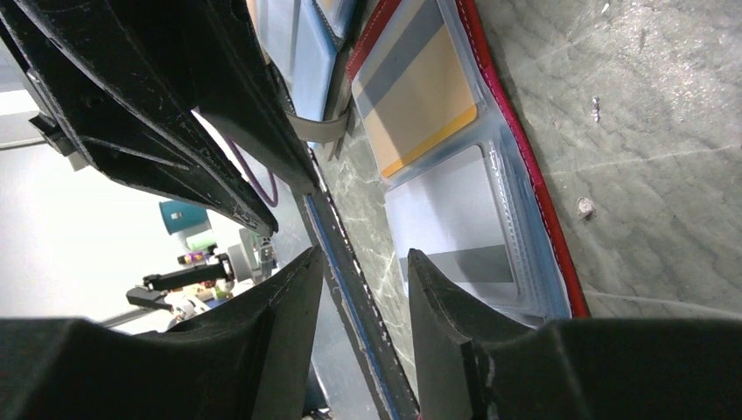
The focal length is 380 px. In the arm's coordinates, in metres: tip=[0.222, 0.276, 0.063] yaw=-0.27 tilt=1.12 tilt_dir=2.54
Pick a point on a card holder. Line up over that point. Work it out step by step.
Card holder: at (470, 207)
Spot straight below the gripper: (440, 230)
Gap right in the image ≈ 0.015 m
Gap up in the image ≈ 0.020 m
Image right, in the arm's axes = (cos(yaw), sin(yaw)) = (cos(-0.27), sin(-0.27)) = (0.964, -0.267)
Image up, in the arm's axes = (-sin(yaw), cos(yaw)) = (0.267, 0.964)
Move = gap right × image right + gap up × image up = 0.015 × (0.964, -0.267) + 0.020 × (0.267, 0.964) = (0.020, 0.015) m
Target = tip + move = (0.222, 0.276) + (0.020, 0.015) = (0.242, 0.291) m
Length of the move = √(0.020² + 0.015²) = 0.025 m
Lined up already (within 0.02 m)? 0.025 ≥ 0.02, so no
